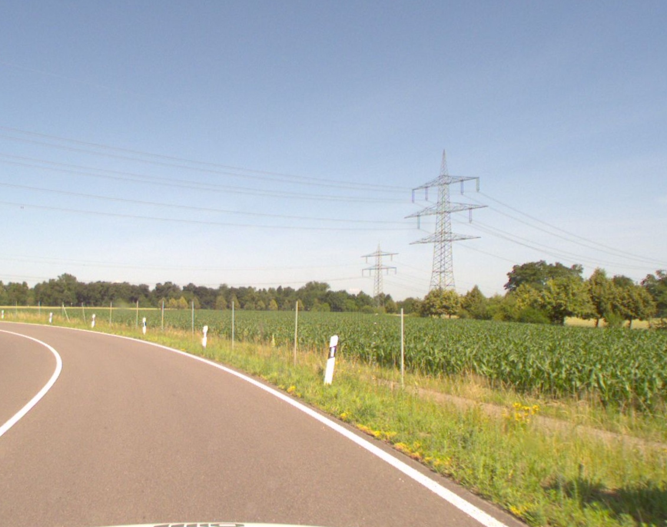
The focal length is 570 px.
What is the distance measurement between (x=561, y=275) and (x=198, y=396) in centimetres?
7641

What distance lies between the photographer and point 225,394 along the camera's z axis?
32.4 feet

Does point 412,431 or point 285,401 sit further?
point 285,401

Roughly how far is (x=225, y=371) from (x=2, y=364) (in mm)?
7750

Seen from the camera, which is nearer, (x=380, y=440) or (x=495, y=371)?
(x=380, y=440)

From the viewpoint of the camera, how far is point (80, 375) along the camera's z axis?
12.6m

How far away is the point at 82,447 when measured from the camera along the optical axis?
19.5ft

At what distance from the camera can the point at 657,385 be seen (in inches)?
578

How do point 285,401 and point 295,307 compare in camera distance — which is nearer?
point 285,401

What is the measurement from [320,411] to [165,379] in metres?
5.06

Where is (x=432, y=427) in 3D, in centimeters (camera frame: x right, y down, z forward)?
(109, 194, 718)

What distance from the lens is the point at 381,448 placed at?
6.22m

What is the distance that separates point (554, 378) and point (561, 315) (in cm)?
6768

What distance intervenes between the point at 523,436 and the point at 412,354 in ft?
52.1

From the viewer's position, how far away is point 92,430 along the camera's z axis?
6.77 metres

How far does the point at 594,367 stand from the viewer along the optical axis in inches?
646

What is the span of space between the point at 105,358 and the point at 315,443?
42.3 feet

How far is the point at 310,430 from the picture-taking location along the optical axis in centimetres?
707

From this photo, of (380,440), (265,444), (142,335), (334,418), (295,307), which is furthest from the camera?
(142,335)

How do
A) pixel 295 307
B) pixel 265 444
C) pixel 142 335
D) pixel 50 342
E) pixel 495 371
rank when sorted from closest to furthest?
1. pixel 265 444
2. pixel 295 307
3. pixel 495 371
4. pixel 50 342
5. pixel 142 335

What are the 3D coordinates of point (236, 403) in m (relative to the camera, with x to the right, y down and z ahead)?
(-1.59, 2.20, 8.89)

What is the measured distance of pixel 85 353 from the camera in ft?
63.1

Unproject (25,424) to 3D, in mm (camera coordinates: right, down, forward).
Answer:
(-4251, 2185, 7036)
